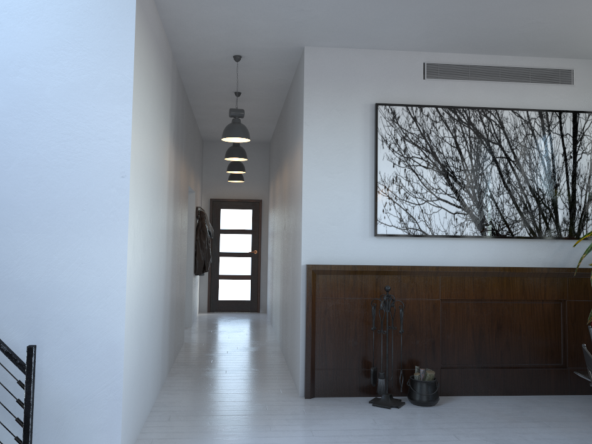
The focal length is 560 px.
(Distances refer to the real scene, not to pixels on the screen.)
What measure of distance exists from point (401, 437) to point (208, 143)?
7.75m

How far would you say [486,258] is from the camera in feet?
17.8

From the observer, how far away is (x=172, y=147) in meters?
5.77

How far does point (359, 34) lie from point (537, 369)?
359 cm

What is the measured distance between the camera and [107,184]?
3.50m

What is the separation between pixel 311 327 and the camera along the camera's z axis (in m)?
5.15

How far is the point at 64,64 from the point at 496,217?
4041 millimetres

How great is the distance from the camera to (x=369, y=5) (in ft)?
14.2

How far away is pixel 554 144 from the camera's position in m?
5.50

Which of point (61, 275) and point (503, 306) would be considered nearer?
point (61, 275)

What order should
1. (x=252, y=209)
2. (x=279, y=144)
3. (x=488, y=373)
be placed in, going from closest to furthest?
1. (x=488, y=373)
2. (x=279, y=144)
3. (x=252, y=209)

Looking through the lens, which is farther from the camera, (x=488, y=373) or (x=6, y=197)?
(x=488, y=373)

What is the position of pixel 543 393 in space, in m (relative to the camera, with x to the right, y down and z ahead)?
(2.36, 1.64, 5.42)

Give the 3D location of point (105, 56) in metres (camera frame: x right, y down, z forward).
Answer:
(-1.23, -1.07, 3.52)

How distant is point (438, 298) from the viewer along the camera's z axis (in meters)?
5.34

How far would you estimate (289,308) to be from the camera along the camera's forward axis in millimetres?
6303

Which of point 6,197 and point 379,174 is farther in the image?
point 379,174

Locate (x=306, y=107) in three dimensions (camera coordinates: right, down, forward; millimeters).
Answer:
(105, -1095, 5282)

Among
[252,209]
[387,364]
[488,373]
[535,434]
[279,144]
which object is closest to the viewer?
[535,434]

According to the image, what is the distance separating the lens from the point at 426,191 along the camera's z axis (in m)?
5.35

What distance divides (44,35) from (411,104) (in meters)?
3.34

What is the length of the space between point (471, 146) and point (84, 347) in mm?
3903

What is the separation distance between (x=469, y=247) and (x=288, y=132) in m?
2.67
